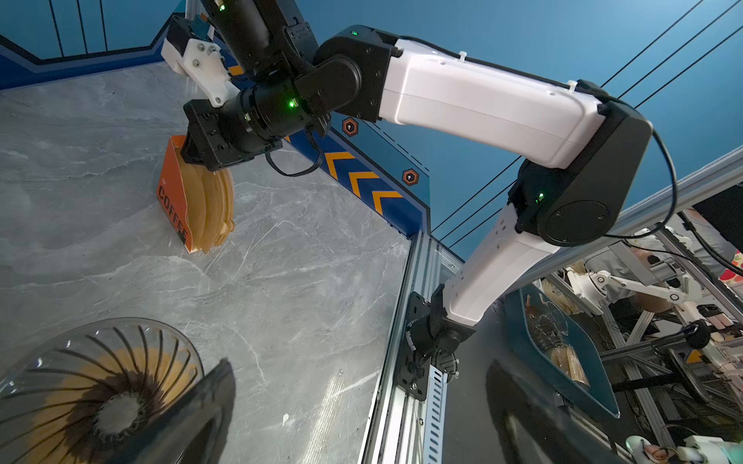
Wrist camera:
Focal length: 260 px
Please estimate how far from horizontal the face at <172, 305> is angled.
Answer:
0°
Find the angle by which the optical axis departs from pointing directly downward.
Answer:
50°
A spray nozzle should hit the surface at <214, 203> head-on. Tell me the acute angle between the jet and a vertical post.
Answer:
44°
